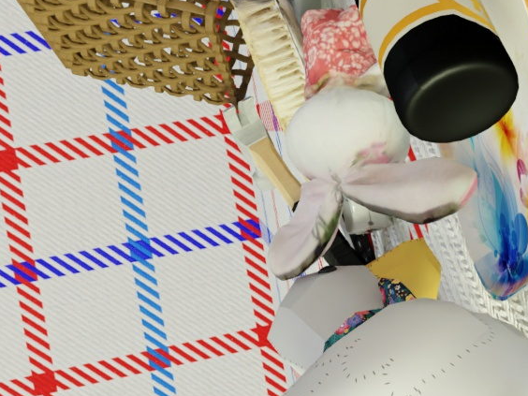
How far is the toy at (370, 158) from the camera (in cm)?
55.8
